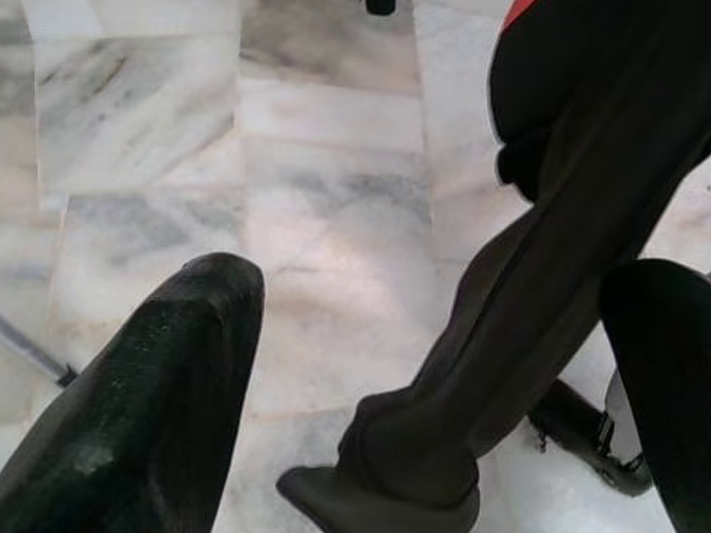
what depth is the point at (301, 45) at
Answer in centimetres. 103.3 cm
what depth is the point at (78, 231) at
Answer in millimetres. 897 mm
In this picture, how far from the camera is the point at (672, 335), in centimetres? 7.7 cm
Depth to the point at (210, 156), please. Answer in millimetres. 944 mm
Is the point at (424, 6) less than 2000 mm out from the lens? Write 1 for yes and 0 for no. 1
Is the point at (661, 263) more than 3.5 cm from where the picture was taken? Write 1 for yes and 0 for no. 1
